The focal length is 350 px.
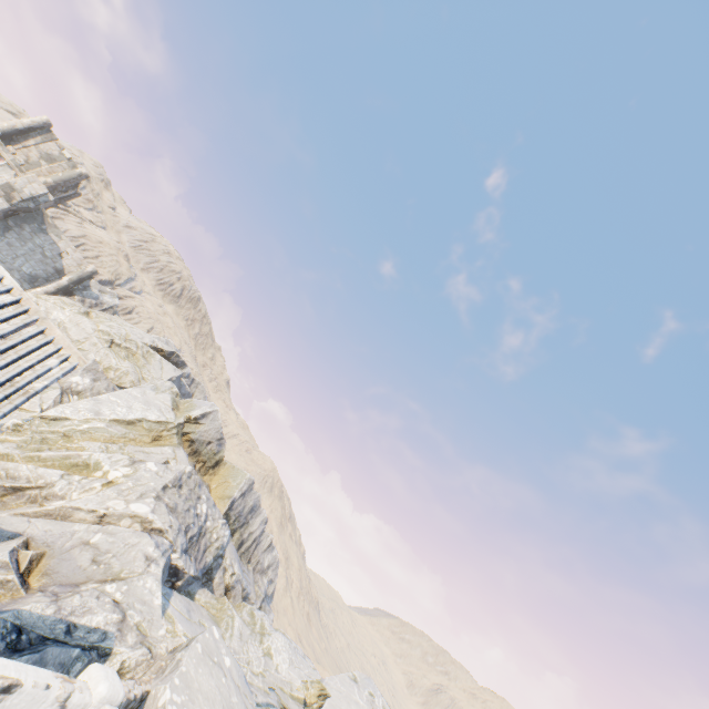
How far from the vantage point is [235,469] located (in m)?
28.9

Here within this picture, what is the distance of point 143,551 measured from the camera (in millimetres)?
12773

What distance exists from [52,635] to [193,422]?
61.3 feet

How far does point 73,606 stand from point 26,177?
33534 mm

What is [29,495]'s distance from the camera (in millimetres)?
14297

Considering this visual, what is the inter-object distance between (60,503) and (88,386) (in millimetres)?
14352

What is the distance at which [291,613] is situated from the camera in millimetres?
55406

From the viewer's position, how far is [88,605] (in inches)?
393

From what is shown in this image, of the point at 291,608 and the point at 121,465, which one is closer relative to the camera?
the point at 121,465

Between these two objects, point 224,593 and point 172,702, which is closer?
point 172,702

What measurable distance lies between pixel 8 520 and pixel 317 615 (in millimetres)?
73858

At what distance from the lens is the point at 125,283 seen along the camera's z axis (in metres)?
71.6

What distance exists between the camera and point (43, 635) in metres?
8.88

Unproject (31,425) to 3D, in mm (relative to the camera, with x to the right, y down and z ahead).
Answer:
(-18859, 4173, 20703)

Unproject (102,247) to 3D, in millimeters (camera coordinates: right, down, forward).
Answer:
(-48388, -20525, 68062)

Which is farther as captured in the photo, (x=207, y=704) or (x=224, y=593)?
(x=224, y=593)

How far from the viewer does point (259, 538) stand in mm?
30750

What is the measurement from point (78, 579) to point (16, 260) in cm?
3186

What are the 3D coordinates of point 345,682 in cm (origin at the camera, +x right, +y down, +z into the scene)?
(-43, 1503, 1622)

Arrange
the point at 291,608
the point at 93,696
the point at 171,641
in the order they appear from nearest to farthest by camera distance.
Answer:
1. the point at 93,696
2. the point at 171,641
3. the point at 291,608

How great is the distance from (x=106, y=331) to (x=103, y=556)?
25.0 metres

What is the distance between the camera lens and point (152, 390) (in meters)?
27.2

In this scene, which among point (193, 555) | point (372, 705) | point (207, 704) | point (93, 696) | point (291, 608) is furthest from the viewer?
point (291, 608)
